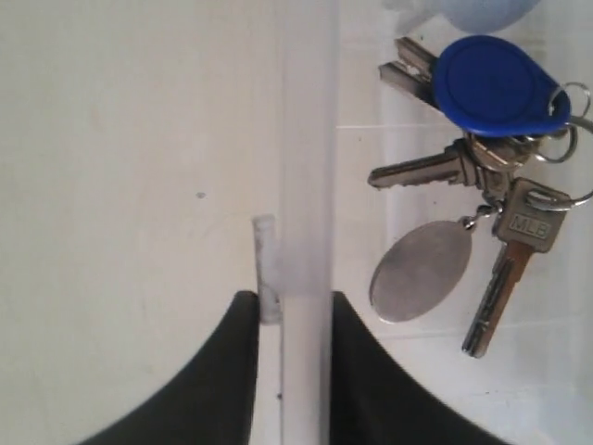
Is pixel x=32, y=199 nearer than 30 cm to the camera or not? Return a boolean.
true
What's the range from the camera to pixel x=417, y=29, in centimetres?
Roughly 29.1 cm from the viewpoint.
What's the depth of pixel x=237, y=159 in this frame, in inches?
I'd say 11.1 in.
